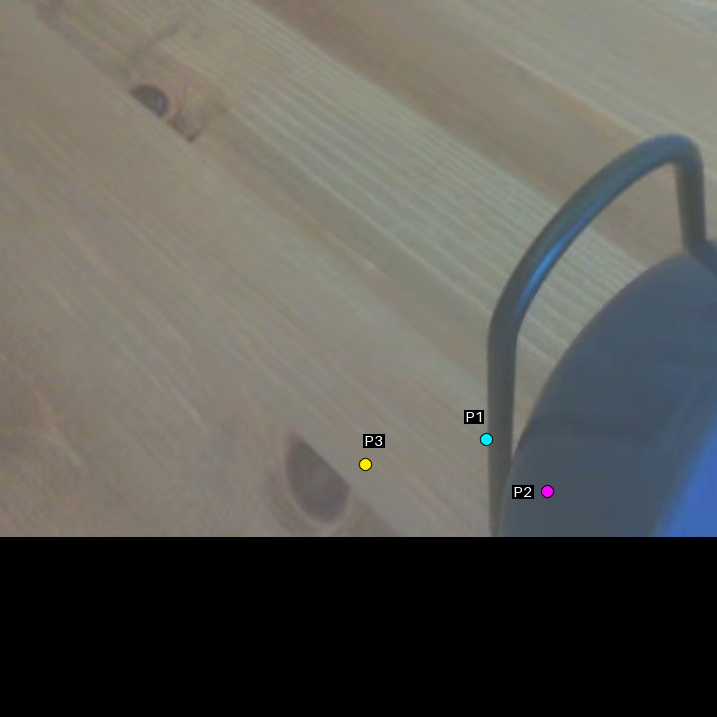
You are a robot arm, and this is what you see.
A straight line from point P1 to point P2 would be 106mm long.
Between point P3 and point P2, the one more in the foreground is point P2.
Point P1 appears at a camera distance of 261mm.
